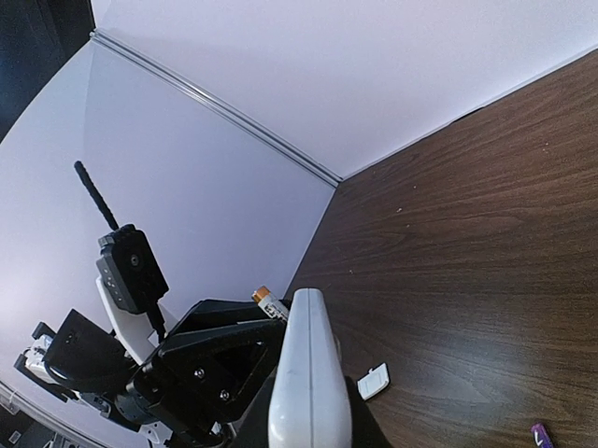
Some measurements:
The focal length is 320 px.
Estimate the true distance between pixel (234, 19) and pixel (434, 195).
532 mm.
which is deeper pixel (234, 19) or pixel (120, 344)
Pixel (234, 19).
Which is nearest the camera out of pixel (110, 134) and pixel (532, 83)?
Pixel (532, 83).
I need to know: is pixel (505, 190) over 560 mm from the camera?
No.
